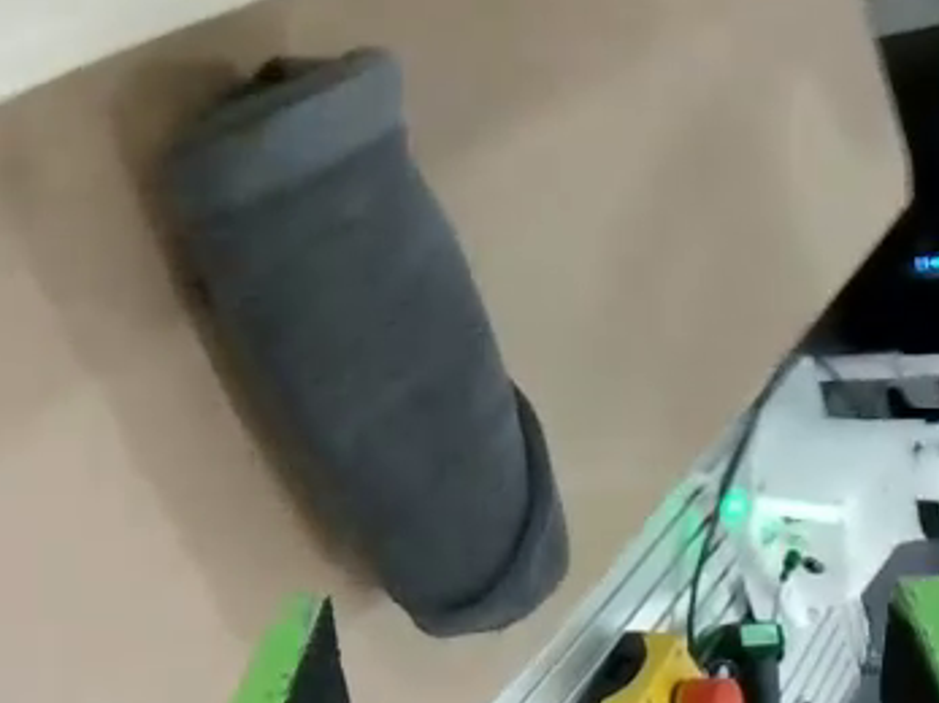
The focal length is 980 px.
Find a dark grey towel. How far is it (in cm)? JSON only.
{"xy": [326, 260], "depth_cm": 29.3}
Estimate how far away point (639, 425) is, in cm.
52.7
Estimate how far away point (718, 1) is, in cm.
63.5
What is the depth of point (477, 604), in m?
0.332
